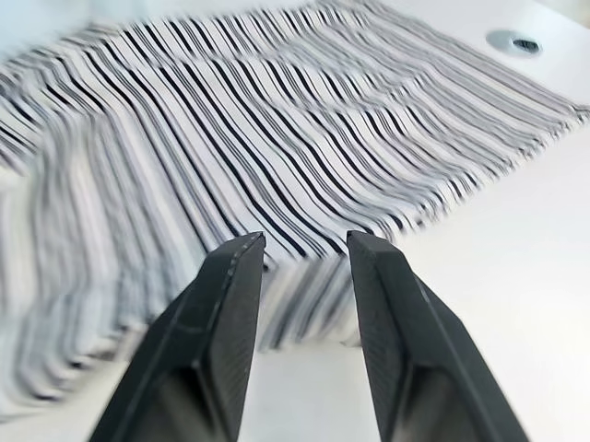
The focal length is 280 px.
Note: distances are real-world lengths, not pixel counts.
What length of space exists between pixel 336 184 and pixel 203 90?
5.69 inches

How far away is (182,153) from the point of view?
7.76 inches

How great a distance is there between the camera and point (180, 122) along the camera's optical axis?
0.213 m

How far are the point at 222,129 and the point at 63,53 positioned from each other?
0.597ft

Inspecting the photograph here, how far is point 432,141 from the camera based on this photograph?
218 mm

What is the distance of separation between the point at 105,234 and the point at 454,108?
0.279 m

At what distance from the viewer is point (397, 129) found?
223 mm

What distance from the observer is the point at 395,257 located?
7.2 cm

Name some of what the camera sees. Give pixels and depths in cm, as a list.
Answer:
- striped cloth [277, 121]: 21.8 cm

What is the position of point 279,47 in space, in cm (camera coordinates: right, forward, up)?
(-1.9, 28.2, 18.7)

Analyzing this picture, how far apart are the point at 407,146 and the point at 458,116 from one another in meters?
0.065

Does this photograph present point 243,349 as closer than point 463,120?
Yes

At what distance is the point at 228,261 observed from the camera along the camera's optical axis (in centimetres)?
7.1

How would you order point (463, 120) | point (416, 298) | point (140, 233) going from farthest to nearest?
point (463, 120) > point (140, 233) > point (416, 298)

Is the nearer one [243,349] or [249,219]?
[243,349]

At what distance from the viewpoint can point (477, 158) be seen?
0.207 m

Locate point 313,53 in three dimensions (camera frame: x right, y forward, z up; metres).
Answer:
(0.015, 0.280, 0.179)

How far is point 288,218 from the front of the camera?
0.550 ft
